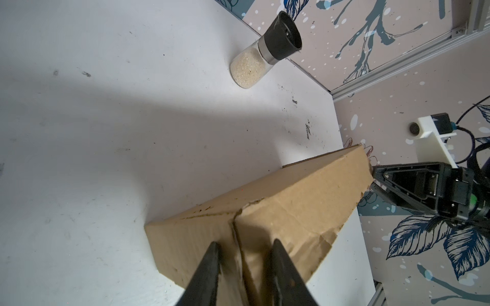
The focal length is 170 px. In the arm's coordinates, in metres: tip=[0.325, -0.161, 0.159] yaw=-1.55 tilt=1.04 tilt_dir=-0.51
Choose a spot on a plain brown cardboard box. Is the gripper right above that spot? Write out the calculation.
Plain brown cardboard box: pixel (296, 206)
Where the gripper would land: (242, 248)
Gap right in the picture ≈ 0.034 m
Gap up in the picture ≈ 0.020 m
Picture right, in the arm's axes = (cos(yaw), sin(yaw)) = (cos(-1.55), sin(-1.55)) = (0.021, -1.000)
Picture up, in the arm's axes = (-sin(yaw), cos(yaw)) = (1.000, 0.021)
Move = gap right × picture right + gap up × picture up = 0.034 × (0.021, -1.000) + 0.020 × (1.000, 0.021) = (0.021, -0.034) m
Target = tip + move = (0.325, -0.161) + (0.021, -0.034) = (0.346, -0.195) m
Length of the move = √(0.021² + (-0.034)²) = 0.040 m
Lined up (within 0.02 m)? 0.040 ≥ 0.02, so no
